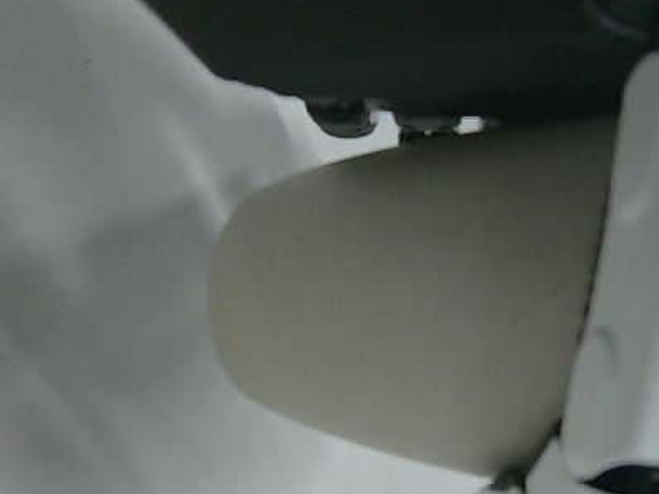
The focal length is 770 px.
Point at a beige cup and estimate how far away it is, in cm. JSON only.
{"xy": [408, 311], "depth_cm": 11.5}
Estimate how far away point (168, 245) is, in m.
0.213
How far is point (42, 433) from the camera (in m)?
0.165
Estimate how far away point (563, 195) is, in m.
0.106
